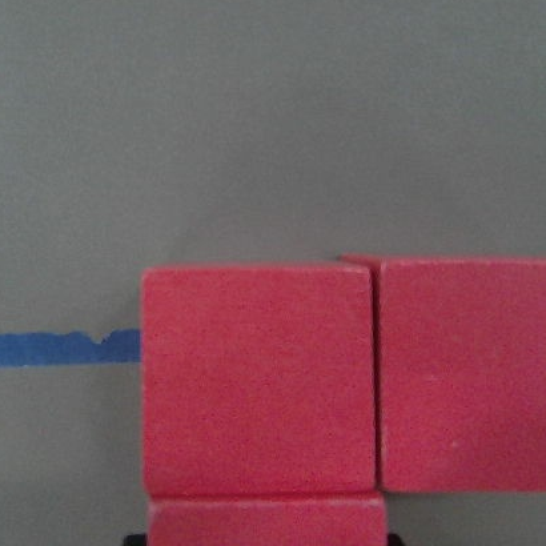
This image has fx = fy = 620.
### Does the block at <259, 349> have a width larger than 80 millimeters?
Nope.

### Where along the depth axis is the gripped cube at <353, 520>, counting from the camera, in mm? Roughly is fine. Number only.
133

